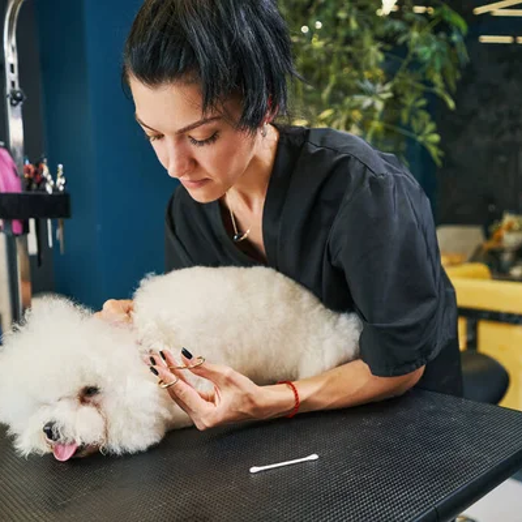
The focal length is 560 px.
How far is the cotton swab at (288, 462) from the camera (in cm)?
73.2
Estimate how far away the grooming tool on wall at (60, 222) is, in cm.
121.6
